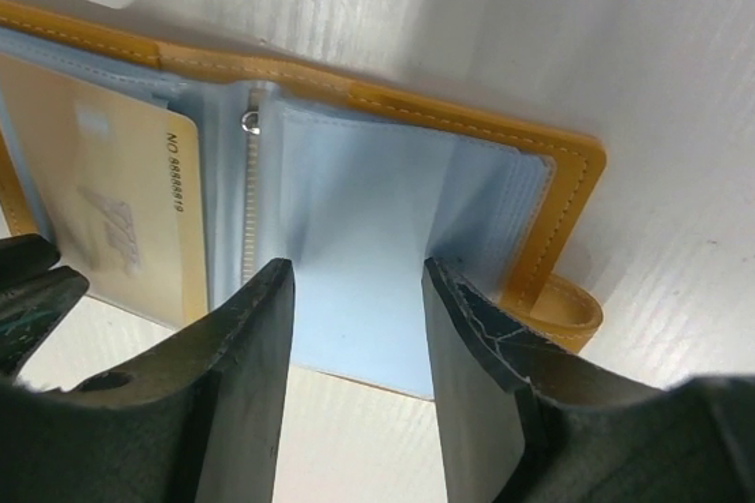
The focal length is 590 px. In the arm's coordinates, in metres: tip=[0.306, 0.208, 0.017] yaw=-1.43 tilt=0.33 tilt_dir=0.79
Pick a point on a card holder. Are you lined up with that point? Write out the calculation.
Card holder: at (368, 179)
Going straight down, the gripper lands at: (362, 251)
Offset right in the image ≈ 0.001 m
Offset up in the image ≈ 0.023 m
Image right, in the arm's axes = (cos(yaw), sin(yaw)) = (cos(-1.43), sin(-1.43)) = (0.140, -0.990)
Image up, in the arm's axes = (-sin(yaw), cos(yaw)) = (0.990, 0.140)
Move = offset right * image right + offset up * image up = 0.001 * (0.140, -0.990) + 0.023 * (0.990, 0.140) = (0.023, 0.002) m
Goal = tip + move = (0.306, 0.208) + (0.023, 0.002) = (0.329, 0.210) m
Length of the move = sqrt(0.023^2 + 0.002^2) = 0.023 m
Lined up (within 0.02 m)? 0.023 >= 0.02, so no
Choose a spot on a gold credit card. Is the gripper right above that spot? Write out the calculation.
Gold credit card: at (112, 160)
Going straight down, the gripper lands at: (362, 251)
Offset right in the image ≈ -0.062 m
Offset up in the image ≈ 0.023 m
Image right, in the arm's axes = (cos(yaw), sin(yaw)) = (cos(-1.43), sin(-1.43)) = (0.140, -0.990)
Image up, in the arm's axes = (-sin(yaw), cos(yaw)) = (0.990, 0.140)
Move = offset right * image right + offset up * image up = -0.062 * (0.140, -0.990) + 0.023 * (0.990, 0.140) = (0.014, 0.065) m
Goal = tip + move = (0.306, 0.208) + (0.014, 0.065) = (0.320, 0.273) m
Length of the move = sqrt(0.014^2 + 0.065^2) = 0.066 m
Lined up (within 0.02 m)? 0.066 >= 0.02, so no
